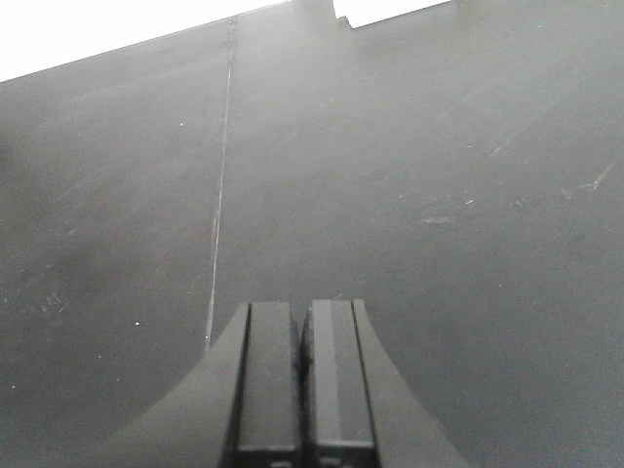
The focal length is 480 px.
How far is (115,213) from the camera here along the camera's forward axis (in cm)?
41.0

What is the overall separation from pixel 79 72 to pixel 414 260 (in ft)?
2.07

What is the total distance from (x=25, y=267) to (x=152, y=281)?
0.408ft

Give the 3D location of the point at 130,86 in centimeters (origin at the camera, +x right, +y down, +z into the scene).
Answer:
(-22.2, -16.4, 62.9)

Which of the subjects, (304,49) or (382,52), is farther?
(304,49)

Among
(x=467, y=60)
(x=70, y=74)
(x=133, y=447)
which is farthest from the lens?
(x=70, y=74)

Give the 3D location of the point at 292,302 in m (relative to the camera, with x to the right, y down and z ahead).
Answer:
(-0.005, 0.054, 0.287)

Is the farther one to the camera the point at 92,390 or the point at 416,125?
the point at 416,125

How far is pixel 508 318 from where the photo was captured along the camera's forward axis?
0.24 meters

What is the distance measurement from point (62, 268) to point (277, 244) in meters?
0.17

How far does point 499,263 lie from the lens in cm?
27.1

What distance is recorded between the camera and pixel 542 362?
8.80 inches

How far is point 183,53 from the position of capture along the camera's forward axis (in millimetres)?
675

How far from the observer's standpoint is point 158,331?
295 millimetres

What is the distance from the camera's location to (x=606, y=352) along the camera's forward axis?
21.9cm

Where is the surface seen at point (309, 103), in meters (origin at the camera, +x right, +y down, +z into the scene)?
(0.009, -0.107, 0.475)

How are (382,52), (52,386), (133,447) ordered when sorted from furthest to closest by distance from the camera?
1. (382,52)
2. (52,386)
3. (133,447)

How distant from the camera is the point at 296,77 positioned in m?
0.53

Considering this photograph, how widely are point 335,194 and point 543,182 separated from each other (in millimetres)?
137

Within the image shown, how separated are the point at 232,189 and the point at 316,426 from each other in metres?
0.33

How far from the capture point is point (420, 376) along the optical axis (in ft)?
0.76

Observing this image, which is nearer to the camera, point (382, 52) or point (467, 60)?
point (467, 60)

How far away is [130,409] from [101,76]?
0.55 m
